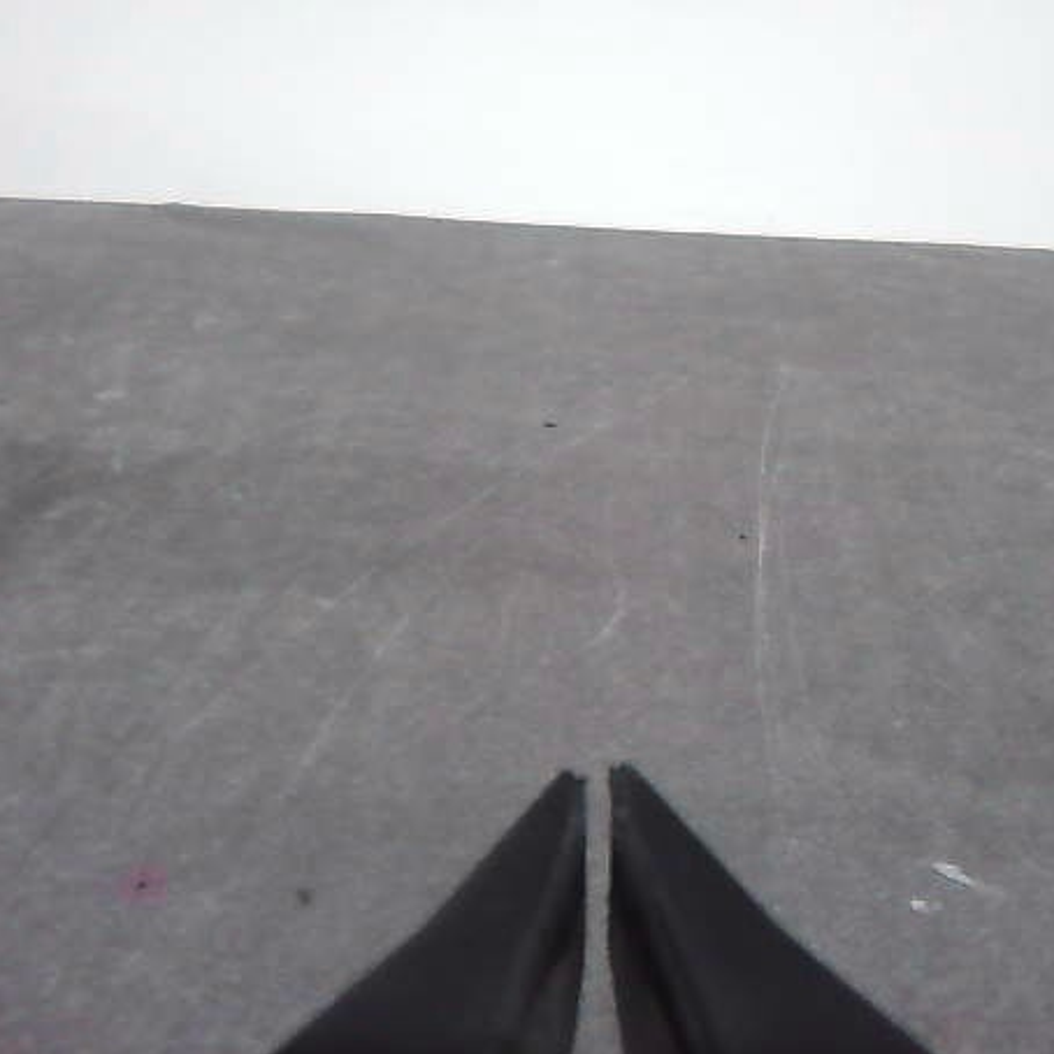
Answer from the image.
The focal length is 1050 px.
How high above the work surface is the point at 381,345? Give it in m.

0.000 m.

